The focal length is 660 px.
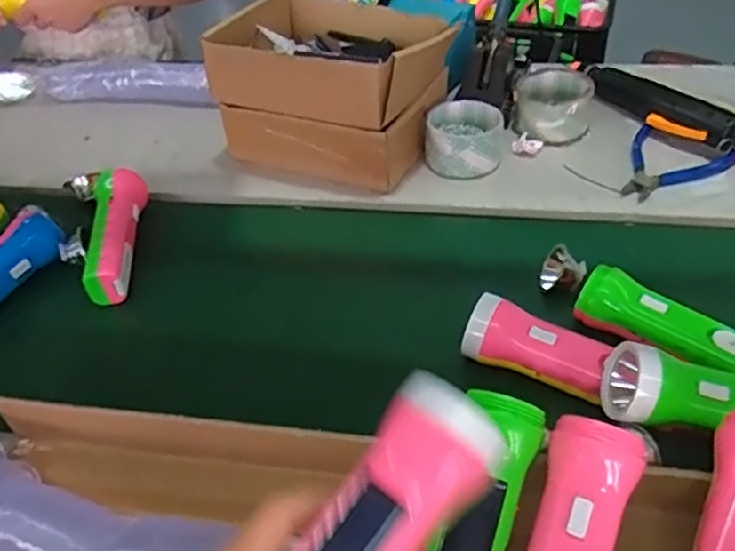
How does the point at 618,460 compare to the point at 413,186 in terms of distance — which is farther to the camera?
the point at 413,186

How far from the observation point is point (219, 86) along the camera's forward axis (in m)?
0.723

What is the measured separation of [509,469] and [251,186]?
1.513 ft

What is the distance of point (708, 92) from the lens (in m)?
0.804

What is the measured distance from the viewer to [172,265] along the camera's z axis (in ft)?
2.289

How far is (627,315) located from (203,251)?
0.417m

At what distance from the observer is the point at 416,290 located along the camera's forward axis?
0.712 meters

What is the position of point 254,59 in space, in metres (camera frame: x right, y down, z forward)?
(-0.114, -0.218, 0.665)

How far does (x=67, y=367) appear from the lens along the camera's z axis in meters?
0.679

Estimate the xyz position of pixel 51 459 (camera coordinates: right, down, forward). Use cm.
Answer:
(-23.0, 13.4, 48.1)

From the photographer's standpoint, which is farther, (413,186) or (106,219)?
(413,186)

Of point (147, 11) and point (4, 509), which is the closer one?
point (4, 509)

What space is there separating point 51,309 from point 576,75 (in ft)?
2.055

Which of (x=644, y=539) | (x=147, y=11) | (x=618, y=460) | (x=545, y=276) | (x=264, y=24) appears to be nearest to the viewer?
(x=618, y=460)

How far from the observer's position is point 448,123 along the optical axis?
75.4 cm

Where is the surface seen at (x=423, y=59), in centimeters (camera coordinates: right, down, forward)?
(5.8, -22.4, 68.6)

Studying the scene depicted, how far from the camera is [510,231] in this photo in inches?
26.63

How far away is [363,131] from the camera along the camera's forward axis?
2.177ft

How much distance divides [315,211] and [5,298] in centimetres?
31.0

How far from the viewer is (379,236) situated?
70.9 cm

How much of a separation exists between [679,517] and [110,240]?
1.685 feet

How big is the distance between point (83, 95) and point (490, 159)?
0.571m

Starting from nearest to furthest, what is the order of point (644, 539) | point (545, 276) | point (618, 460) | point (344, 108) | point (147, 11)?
point (618, 460) < point (644, 539) < point (545, 276) < point (344, 108) < point (147, 11)
